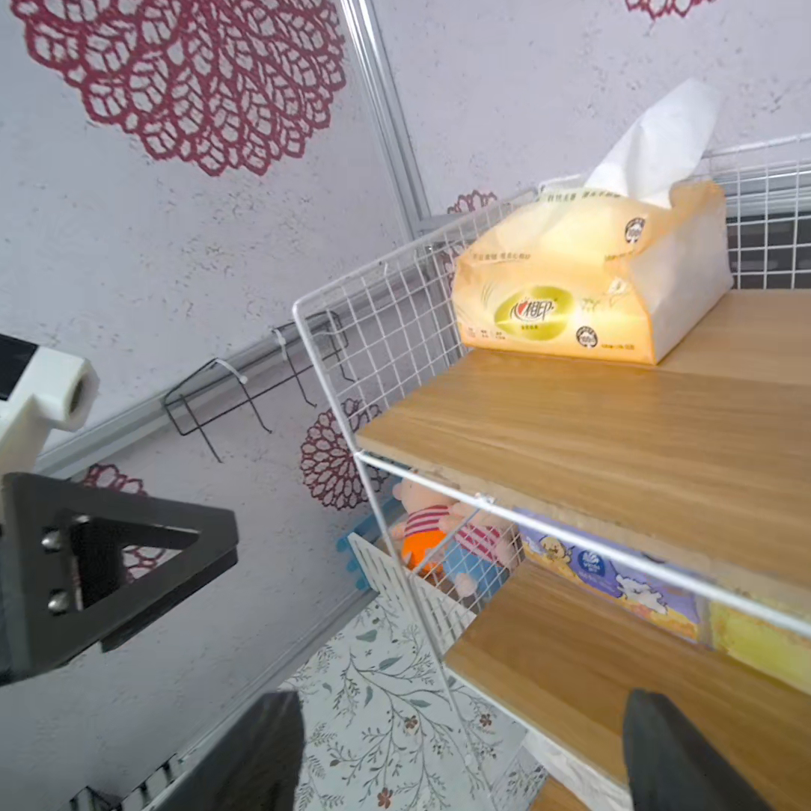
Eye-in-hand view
**Question:** If this image were displayed mirrored, would the white tissue show up on the right or left half?
**Answer:** left

**Question:** Suppose the lens faces north horizontally: is the white tissue more to the west or east of the image centre?
**Answer:** east

**Question:** Of the two upright gridlines in a rule-of-thirds overlay, which one, right or left, is more distant from the pale yellow-orange tissue box at (594, 277)?
**Answer:** left

